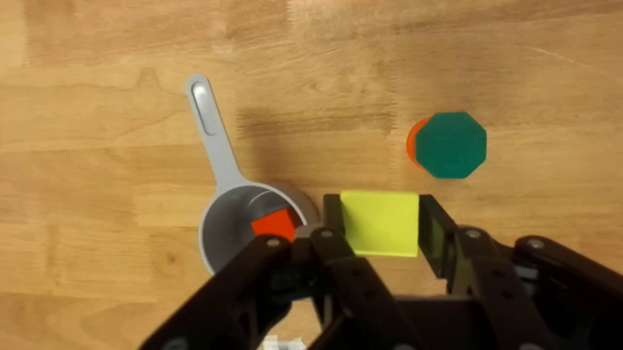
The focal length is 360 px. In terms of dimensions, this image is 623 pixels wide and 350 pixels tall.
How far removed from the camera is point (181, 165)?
1.078 ft

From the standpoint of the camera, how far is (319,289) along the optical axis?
12.0 centimetres

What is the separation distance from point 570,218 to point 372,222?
0.633 feet

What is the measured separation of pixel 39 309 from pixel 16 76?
24.7cm

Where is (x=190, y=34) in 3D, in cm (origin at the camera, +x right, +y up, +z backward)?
(-10.7, 12.5, -31.3)

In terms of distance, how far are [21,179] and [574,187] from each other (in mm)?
507

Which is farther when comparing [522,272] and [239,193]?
[239,193]

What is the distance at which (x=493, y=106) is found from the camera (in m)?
0.265

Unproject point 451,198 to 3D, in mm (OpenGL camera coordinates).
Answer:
(108, -16, -278)

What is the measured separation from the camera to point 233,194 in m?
0.266

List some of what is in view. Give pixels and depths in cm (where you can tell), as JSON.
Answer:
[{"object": "orange-red bottom block", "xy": [413, 142]}, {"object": "yellow block", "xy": [381, 228], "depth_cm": 15.6}, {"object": "green block", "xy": [451, 146], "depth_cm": 19.7}, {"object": "red block", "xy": [277, 224], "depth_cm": 27.5}, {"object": "gray pot", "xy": [207, 237], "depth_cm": 26.8}]

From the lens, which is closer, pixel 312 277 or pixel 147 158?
pixel 312 277

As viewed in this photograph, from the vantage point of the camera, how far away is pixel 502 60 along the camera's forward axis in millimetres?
260

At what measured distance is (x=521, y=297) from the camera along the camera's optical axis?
0.088 metres

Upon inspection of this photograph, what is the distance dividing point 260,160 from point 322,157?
55 mm

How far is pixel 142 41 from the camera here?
12.78 inches

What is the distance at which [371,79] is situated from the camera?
0.282 m

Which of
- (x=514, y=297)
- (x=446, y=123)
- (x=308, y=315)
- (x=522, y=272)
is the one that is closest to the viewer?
(x=514, y=297)
